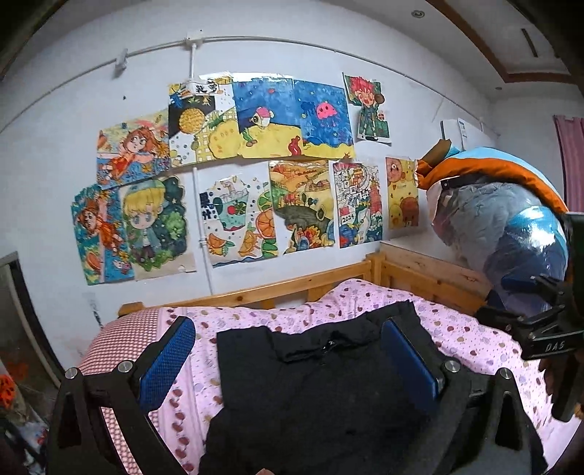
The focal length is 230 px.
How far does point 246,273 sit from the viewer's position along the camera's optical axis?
0.843m

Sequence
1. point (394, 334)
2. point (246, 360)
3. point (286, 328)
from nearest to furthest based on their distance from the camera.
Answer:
1. point (394, 334)
2. point (246, 360)
3. point (286, 328)

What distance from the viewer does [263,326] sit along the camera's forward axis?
0.529 metres

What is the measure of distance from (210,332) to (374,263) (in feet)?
2.390

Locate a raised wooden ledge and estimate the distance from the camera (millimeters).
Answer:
(419, 263), 767 millimeters

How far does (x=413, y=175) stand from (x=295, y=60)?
83.4 centimetres

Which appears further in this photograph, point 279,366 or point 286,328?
point 286,328

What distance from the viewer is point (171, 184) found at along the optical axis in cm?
68.3

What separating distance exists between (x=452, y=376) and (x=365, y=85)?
1.216m

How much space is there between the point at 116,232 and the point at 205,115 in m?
0.528

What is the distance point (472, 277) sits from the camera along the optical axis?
540 mm

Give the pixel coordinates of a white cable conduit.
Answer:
[190,61]

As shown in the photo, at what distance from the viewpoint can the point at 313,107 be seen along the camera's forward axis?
2.574 feet

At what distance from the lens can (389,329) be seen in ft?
0.322

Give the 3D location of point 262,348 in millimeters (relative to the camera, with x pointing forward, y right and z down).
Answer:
(452, -57, 203)

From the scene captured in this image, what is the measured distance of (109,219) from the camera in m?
0.623

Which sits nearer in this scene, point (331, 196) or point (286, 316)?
point (286, 316)

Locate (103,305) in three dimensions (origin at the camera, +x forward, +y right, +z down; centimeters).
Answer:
(66.6, -74.6, 20.9)

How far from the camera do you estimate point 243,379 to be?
1.205 feet
